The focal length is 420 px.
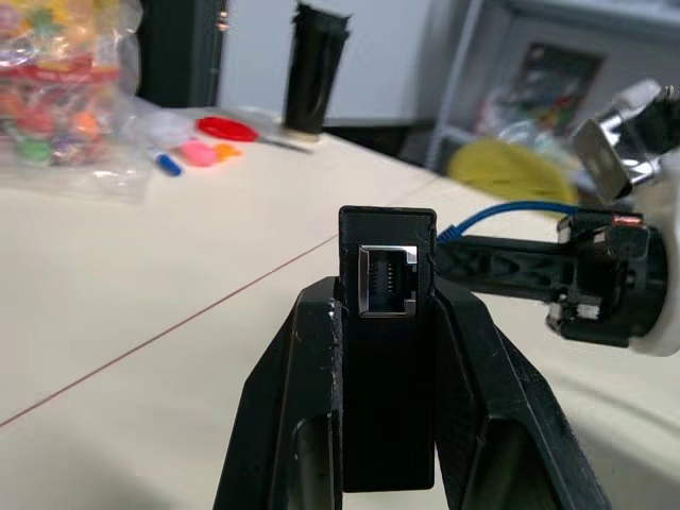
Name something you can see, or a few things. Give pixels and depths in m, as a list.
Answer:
- box (389, 351): 0.083 m

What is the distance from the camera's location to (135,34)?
1.176 ft

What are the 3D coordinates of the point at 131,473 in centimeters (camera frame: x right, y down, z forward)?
(-7.4, 7.7, 14.7)

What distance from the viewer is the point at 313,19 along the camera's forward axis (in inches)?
21.59

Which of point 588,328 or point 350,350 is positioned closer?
point 350,350

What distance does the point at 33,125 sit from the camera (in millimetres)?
314

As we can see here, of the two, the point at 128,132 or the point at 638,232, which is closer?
the point at 638,232

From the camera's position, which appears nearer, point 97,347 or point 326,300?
point 326,300

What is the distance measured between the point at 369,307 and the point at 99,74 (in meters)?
0.364

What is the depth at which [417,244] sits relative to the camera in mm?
87

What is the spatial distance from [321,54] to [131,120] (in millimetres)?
285

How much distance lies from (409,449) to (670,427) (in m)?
0.245

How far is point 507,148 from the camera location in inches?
37.57

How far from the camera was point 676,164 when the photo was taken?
161 mm

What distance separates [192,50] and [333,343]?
34.65 inches

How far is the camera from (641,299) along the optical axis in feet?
0.526

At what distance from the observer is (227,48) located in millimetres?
848

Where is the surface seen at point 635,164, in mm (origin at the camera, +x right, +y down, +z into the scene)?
(119, -37, 166)
